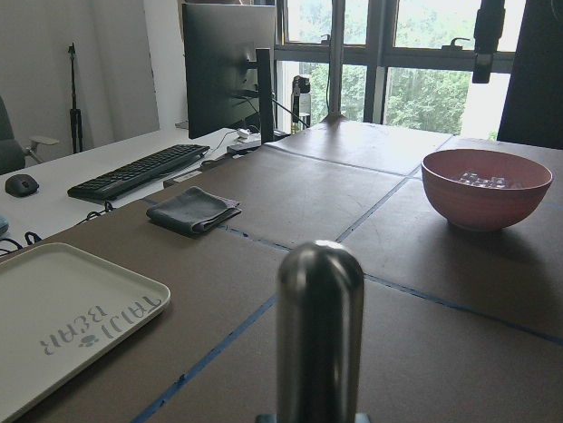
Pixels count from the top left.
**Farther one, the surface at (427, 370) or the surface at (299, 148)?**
the surface at (299, 148)

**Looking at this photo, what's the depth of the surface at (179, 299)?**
roughly 53.3 cm

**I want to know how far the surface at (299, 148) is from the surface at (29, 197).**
roughly 71.8 cm

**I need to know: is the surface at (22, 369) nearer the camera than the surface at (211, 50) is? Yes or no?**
yes

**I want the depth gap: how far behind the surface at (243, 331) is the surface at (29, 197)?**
roughly 62.6 cm

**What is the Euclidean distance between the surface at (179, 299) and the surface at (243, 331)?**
roughly 10.5 cm

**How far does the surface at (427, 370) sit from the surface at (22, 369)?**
roughly 41.0 cm

